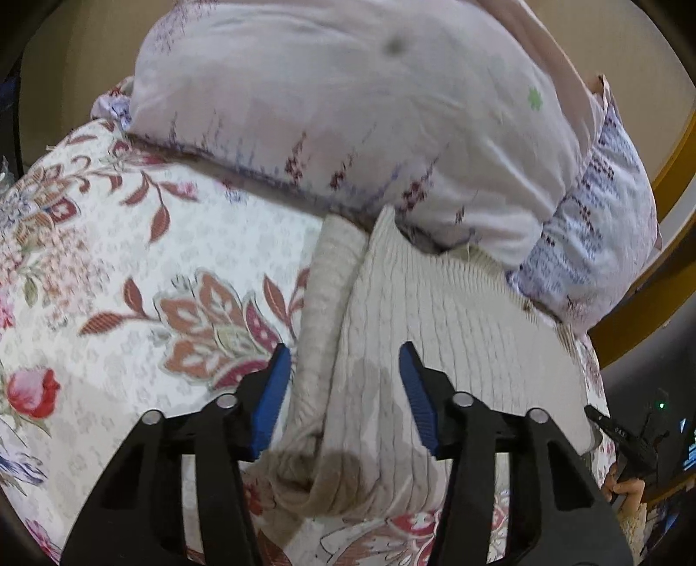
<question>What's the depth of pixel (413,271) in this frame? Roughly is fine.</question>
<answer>9 in</answer>
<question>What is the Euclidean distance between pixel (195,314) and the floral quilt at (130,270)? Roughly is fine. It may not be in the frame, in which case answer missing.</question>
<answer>2 in</answer>
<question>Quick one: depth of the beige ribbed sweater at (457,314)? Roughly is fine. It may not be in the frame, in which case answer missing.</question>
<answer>9 in</answer>
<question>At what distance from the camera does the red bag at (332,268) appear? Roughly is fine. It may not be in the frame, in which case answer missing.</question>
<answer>missing</answer>
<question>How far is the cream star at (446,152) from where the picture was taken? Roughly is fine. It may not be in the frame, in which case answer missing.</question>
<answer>missing</answer>
